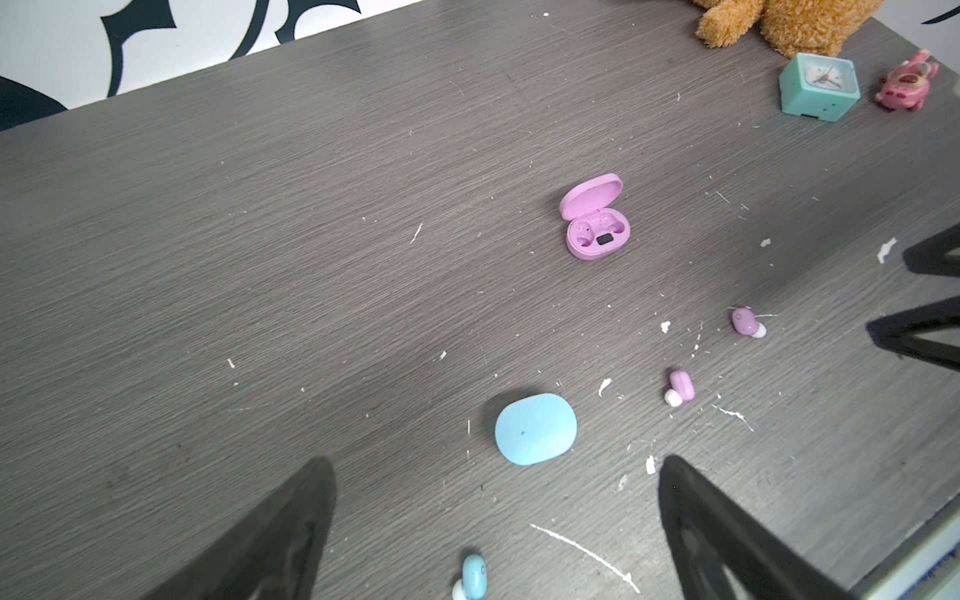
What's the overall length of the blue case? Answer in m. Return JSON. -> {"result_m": 0.059}
